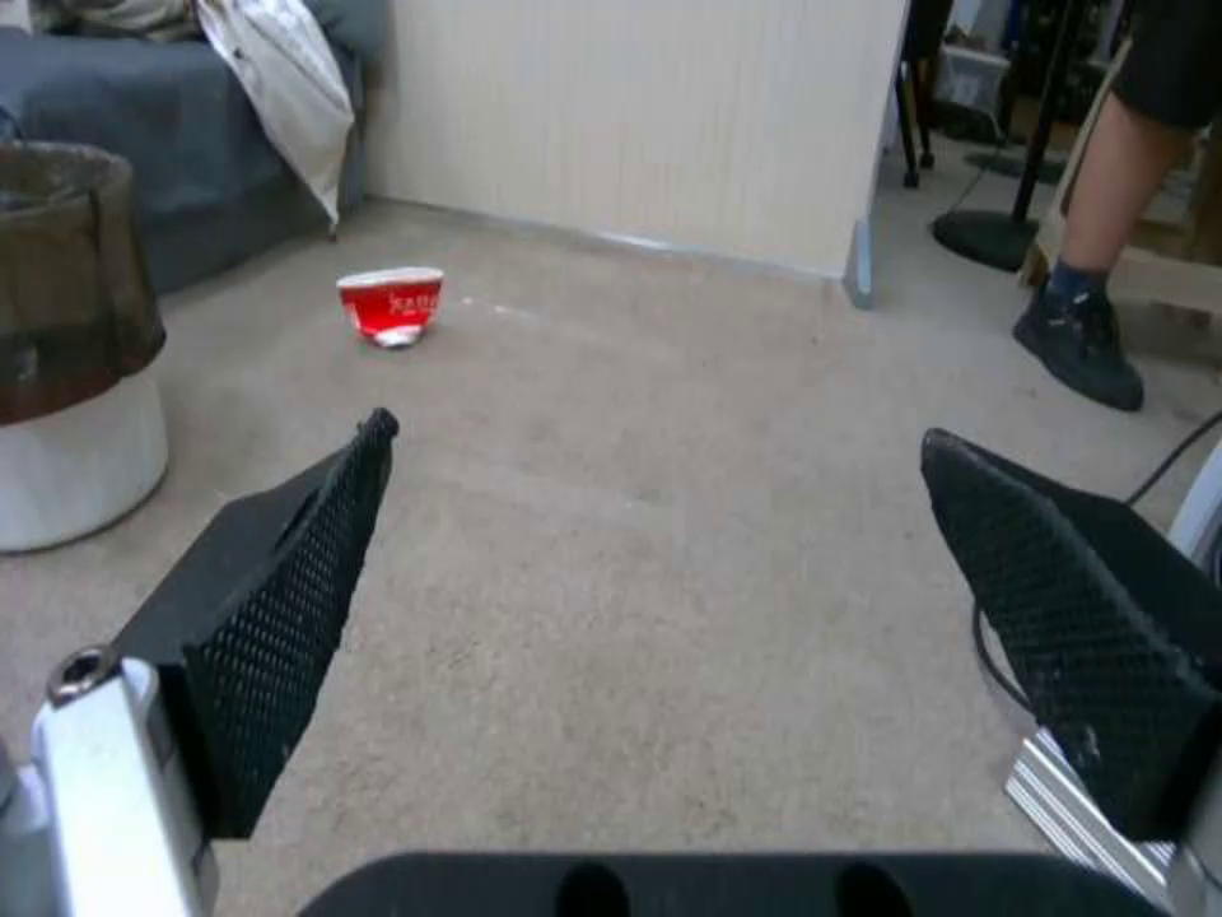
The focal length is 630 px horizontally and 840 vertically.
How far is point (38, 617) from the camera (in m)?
0.532
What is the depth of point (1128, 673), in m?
0.077
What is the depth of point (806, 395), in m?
0.954
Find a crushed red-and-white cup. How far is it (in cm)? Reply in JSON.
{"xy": [388, 303], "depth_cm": 95.4}
